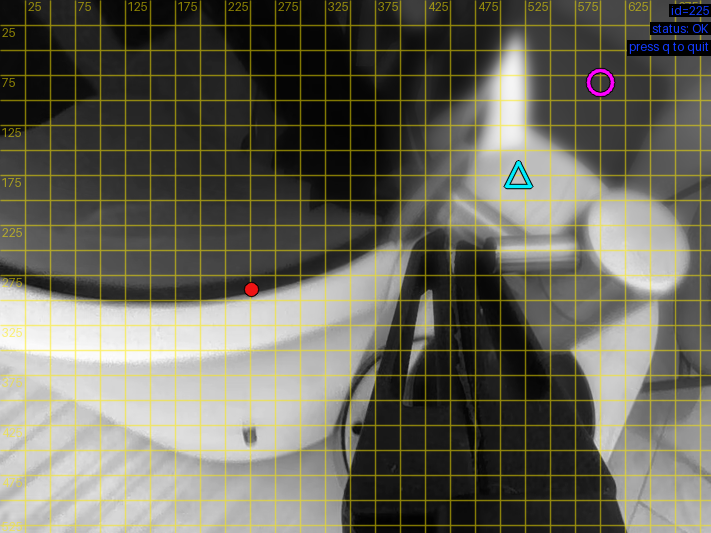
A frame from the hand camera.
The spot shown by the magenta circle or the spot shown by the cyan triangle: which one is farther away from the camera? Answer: The spot shown by the magenta circle
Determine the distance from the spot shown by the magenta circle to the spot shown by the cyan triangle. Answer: 666 millimeters
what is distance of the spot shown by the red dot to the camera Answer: 126 millimeters
